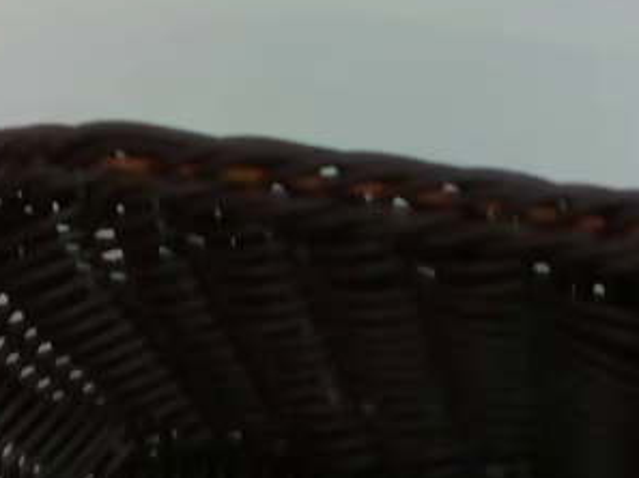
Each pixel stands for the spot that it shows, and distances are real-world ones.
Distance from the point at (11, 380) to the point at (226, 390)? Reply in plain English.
The distance separating the point at (226, 390) and the point at (11, 380) is roughly 1.9 in.
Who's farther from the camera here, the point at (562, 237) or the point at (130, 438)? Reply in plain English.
Of the pair the point at (562, 237) and the point at (130, 438), the one farther out is the point at (130, 438).
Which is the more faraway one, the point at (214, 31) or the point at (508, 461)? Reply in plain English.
In terms of distance to the camera, between the point at (214, 31) and the point at (508, 461) the larger belongs to the point at (214, 31).
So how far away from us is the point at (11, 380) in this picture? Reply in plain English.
The distance between the lens and the point at (11, 380) is 11.5 in.
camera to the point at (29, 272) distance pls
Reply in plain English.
Measured from the camera, the point at (29, 272) is 10.7 in away.
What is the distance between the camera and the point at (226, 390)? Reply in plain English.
The estimated depth of the point at (226, 390) from the camera is 11.7 in.
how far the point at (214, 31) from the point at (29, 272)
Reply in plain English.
Taking depth into account, the point at (214, 31) and the point at (29, 272) are 5.8 in apart.
